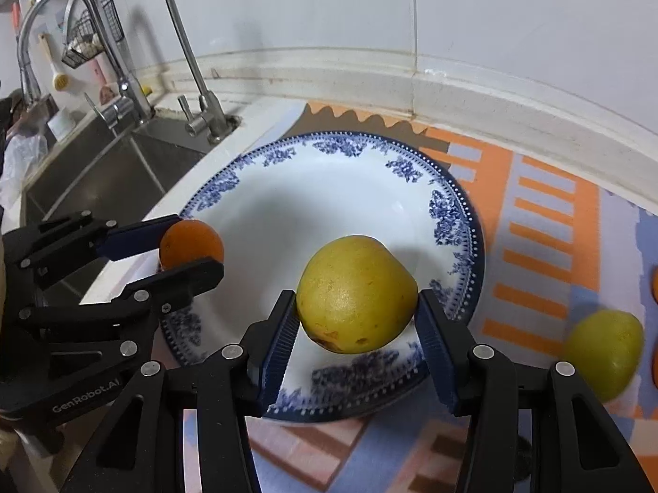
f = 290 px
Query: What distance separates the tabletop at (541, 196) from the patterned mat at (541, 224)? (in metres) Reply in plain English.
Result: Approximately 0.028 m.
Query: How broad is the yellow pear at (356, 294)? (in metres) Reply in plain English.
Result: I'd say 0.045 m.
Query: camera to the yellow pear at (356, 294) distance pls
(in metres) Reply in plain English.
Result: It's about 0.094 m away.
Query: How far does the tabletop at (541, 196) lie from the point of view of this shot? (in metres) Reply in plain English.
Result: Looks like 0.191 m.
